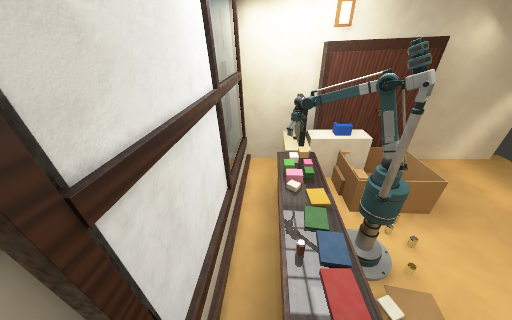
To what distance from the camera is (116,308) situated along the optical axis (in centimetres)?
45.6

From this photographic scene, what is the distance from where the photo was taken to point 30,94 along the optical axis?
0.306 metres

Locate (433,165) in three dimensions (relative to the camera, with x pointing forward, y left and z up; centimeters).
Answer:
(336.4, -320.9, -9.9)

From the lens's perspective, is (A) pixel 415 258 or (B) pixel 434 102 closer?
(A) pixel 415 258

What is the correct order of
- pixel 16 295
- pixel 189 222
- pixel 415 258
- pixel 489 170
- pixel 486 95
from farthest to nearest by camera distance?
pixel 489 170, pixel 486 95, pixel 415 258, pixel 189 222, pixel 16 295

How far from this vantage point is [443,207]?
250.5cm

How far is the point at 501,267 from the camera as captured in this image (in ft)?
5.972

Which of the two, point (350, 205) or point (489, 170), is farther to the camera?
point (489, 170)

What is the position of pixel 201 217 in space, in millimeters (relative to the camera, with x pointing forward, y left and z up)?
(1063, 311, -329)

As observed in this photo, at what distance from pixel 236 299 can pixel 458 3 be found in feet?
14.355

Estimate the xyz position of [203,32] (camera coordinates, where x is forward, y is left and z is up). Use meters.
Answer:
(1.075, 0.303, 0.736)

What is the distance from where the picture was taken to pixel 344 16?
99.75 inches

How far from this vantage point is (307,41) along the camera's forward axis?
2.743 m

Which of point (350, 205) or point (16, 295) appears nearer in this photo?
point (16, 295)

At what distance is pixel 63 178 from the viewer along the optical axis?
35.6 cm

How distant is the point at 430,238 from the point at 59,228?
9.970 feet

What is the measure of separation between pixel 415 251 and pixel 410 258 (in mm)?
130

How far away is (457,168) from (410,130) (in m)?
3.431

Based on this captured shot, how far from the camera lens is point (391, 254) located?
197.3cm

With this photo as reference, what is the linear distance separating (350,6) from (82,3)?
3150mm

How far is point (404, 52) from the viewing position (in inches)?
98.06

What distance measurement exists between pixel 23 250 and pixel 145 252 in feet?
1.045

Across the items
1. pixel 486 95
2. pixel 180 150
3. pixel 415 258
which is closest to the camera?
pixel 180 150
